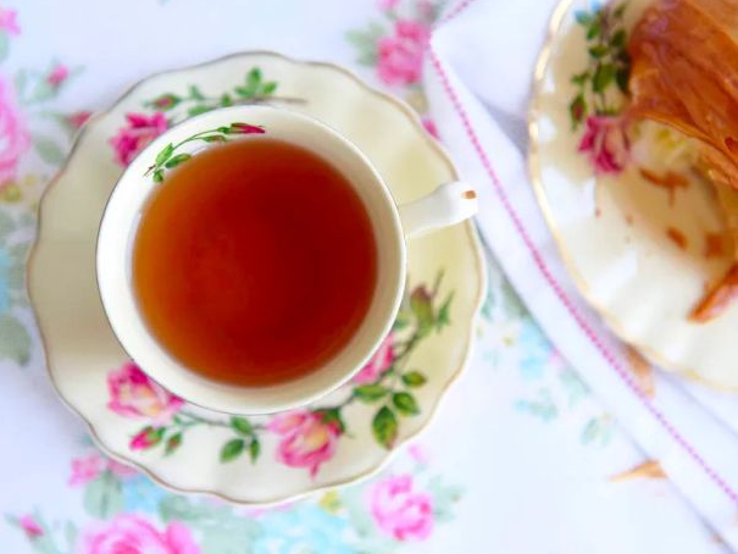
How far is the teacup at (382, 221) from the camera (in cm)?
43.8
